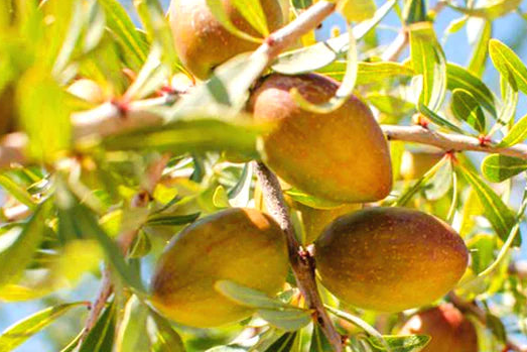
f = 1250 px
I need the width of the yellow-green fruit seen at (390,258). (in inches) 0.8 inches
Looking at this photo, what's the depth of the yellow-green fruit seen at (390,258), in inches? 9.6 inches
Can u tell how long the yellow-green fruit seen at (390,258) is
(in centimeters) 3.0 centimeters
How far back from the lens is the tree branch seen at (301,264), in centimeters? 25.2 centimeters
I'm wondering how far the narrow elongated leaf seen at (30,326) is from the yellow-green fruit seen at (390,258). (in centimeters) 8.6 centimeters
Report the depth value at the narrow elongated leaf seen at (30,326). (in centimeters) 27.5 centimeters
